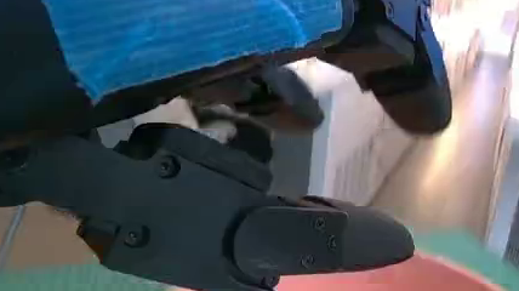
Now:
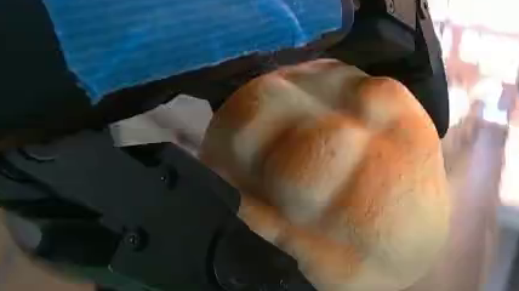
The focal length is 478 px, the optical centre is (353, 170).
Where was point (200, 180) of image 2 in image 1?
on the gripper
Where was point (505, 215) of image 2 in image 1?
[516, 129]
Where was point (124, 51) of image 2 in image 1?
on the gripper
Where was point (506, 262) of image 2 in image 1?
[518, 180]
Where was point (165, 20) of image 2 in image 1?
on the gripper
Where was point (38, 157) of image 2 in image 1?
on the gripper
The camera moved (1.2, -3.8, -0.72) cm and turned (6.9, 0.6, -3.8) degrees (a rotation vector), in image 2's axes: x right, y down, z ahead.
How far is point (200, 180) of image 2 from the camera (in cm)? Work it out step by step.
In image 1: it moves with the camera, so can't triangulate
Depth by eye ~ 8.9 cm
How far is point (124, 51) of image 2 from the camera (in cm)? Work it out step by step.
In image 1: it moves with the camera, so can't triangulate
Depth by eye ~ 5.6 cm
